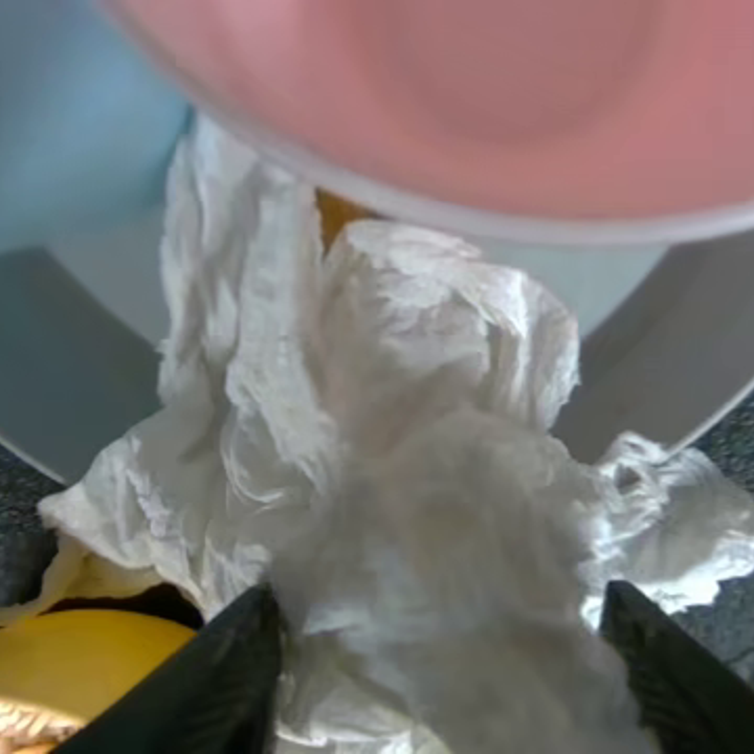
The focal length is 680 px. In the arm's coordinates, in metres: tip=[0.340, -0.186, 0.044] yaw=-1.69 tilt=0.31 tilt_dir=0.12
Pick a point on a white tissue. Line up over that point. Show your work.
White tissue: pixel (348, 470)
Going straight down, the gripper lands at: (440, 619)
Gap right in the picture: about -0.013 m
Gap up in the picture: about 0.021 m
Picture right, in the arm's axes = (cos(yaw), sin(yaw)) = (cos(-1.69), sin(-1.69)) = (-0.119, -0.993)
Picture up, in the arm's axes = (-sin(yaw), cos(yaw)) = (0.993, -0.119)
Move = gap right * picture right + gap up * picture up = -0.013 * (-0.119, -0.993) + 0.021 * (0.993, -0.119) = (0.022, 0.010) m
New position = tip + move = (0.340, -0.186) + (0.022, 0.010) = (0.362, -0.176) m
Length of the move = sqrt(0.022^2 + 0.010^2) = 0.024 m
Lined up before moving (within 0.02 m)? 0.024 >= 0.02, so no
